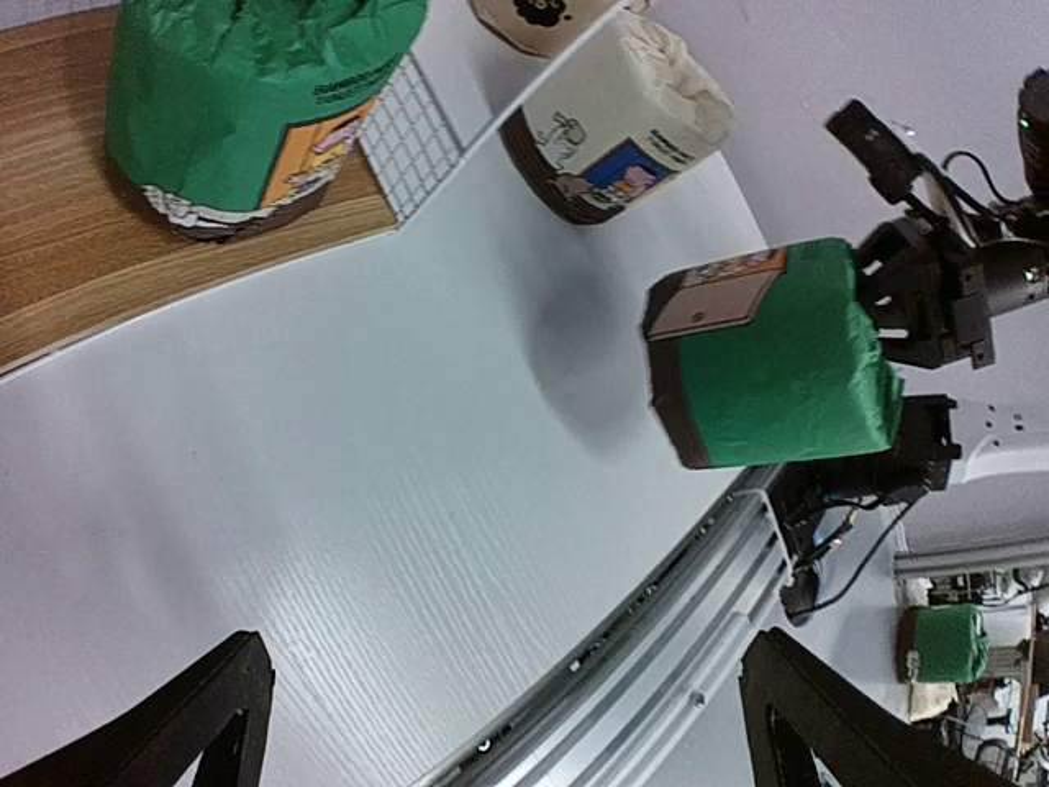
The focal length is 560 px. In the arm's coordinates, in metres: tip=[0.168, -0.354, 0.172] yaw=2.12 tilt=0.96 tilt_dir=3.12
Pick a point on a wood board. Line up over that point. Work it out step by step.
Wood board: at (86, 266)
Spot straight below the gripper: (275, 598)
Error right in the image ≈ -0.109 m
Error up in the image ≈ 0.129 m
Image right, in the arm's axes = (cos(yaw), sin(yaw)) = (cos(2.12), sin(2.12)) = (-0.522, 0.853)
Image up, in the arm's axes = (-sin(yaw), cos(yaw)) = (-0.853, -0.522)
Move = error right × image right + error up × image up = -0.109 × (-0.522, 0.853) + 0.129 × (-0.853, -0.522) = (-0.053, -0.160) m
New position = tip + move = (0.168, -0.354) + (-0.053, -0.160) = (0.115, -0.514) m
Distance to move = √((-0.053)² + (-0.160)²) = 0.169 m
Lined up to begin with (within 0.02 m)? 0.169 ≥ 0.02, so no
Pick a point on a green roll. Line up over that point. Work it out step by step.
Green roll: at (771, 373)
Spot straight below the gripper: (275, 598)
Error right in the image ≈ 0.171 m
Error up in the image ≈ 0.102 m
Image right, in the arm's axes = (cos(yaw), sin(yaw)) = (cos(2.12), sin(2.12)) = (-0.522, 0.853)
Image up, in the arm's axes = (-sin(yaw), cos(yaw)) = (-0.853, -0.522)
Move = error right × image right + error up × image up = 0.171 × (-0.522, 0.853) + 0.102 × (-0.853, -0.522) = (-0.176, 0.093) m
New position = tip + move = (0.168, -0.354) + (-0.176, 0.093) = (-0.008, -0.261) m
Distance to move = √((-0.176)² + 0.093²) = 0.199 m
Lined up to begin with (within 0.02 m)? 0.199 ≥ 0.02, so no
